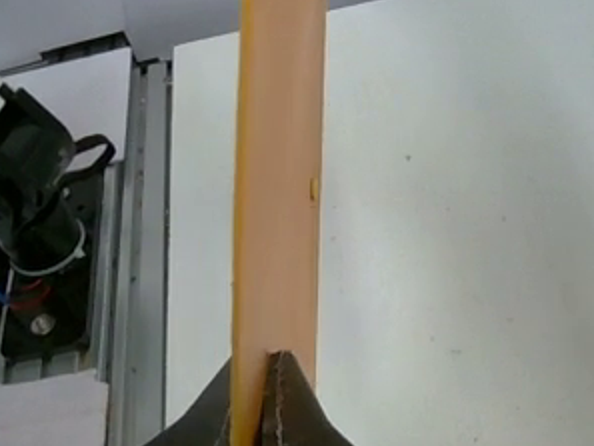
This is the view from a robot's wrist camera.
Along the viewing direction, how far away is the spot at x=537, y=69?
71.3 centimeters
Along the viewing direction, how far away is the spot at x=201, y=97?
78.5 centimeters
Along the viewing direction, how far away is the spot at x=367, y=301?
56.8 centimeters
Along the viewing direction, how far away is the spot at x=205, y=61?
82.9 centimeters
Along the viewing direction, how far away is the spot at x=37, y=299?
61.4 centimeters
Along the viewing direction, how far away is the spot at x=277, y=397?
11.5 centimeters
